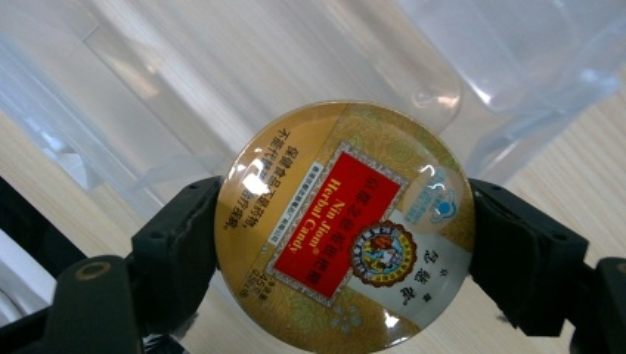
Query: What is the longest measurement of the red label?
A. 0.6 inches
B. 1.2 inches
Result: B
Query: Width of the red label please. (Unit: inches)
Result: 0.5 inches
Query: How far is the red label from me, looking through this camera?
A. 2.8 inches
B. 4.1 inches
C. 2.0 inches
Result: A
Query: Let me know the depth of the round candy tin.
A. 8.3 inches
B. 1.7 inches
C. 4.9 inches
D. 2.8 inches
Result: D
